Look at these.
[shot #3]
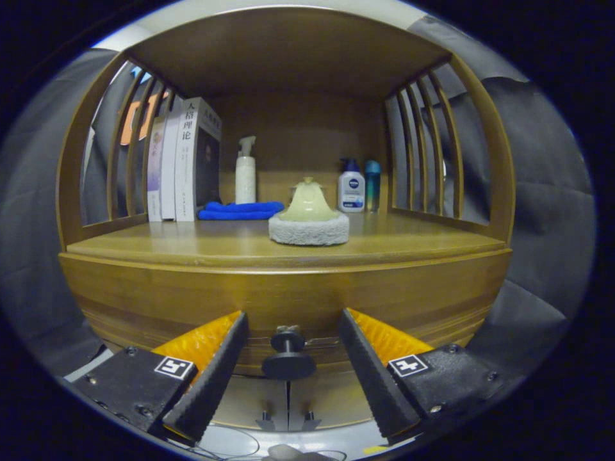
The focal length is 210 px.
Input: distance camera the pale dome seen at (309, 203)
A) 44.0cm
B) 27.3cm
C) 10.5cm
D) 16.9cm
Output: D)
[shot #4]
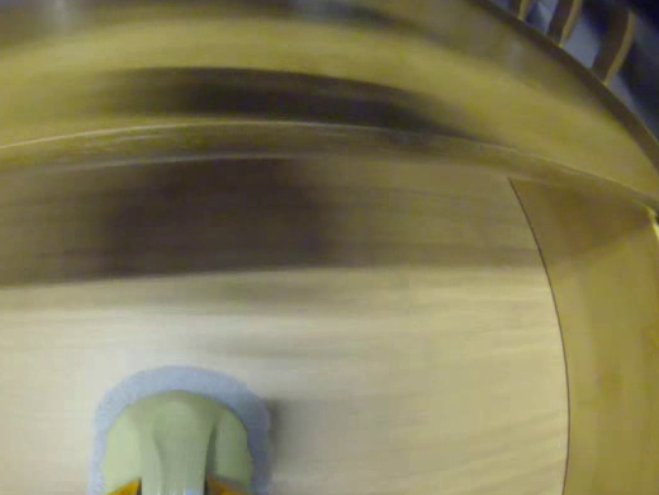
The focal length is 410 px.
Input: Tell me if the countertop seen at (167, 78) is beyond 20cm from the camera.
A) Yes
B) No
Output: B)
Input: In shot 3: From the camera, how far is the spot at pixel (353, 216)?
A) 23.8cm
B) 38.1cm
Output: B)
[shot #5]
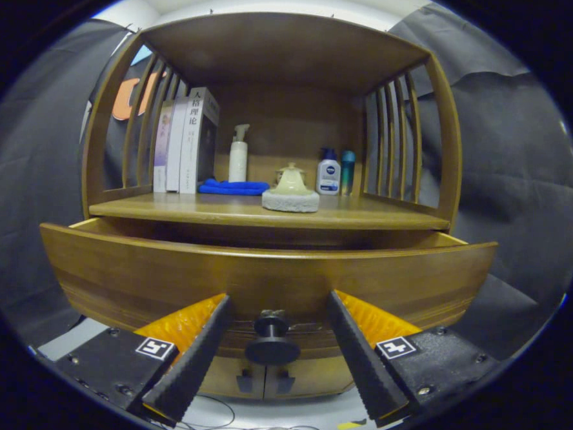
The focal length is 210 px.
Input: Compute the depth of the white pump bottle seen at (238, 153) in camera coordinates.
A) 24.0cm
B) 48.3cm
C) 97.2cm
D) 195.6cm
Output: B)
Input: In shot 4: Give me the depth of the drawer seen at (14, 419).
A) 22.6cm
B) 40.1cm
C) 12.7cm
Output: C)
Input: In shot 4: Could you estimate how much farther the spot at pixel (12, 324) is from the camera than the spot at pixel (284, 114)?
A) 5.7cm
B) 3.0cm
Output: A)
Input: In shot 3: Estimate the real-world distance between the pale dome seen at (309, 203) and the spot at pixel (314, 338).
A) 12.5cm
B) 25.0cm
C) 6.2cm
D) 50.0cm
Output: A)
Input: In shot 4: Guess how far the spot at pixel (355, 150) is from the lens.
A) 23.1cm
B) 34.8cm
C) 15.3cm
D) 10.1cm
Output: D)
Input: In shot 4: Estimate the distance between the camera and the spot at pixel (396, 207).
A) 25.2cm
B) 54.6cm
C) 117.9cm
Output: A)
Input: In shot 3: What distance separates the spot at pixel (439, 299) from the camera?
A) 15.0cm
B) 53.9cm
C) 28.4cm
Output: A)
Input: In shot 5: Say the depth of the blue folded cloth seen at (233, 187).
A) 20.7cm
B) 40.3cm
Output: B)
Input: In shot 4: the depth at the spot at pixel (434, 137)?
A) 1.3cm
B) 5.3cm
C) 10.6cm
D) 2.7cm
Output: C)
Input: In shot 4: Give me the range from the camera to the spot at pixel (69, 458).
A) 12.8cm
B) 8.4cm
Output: A)
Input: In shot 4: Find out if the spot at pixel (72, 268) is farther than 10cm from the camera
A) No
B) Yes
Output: B)
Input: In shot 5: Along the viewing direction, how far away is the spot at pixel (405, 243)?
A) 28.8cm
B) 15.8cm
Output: A)
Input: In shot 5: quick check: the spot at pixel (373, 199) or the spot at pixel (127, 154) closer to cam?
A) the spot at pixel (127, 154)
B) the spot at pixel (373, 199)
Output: A)
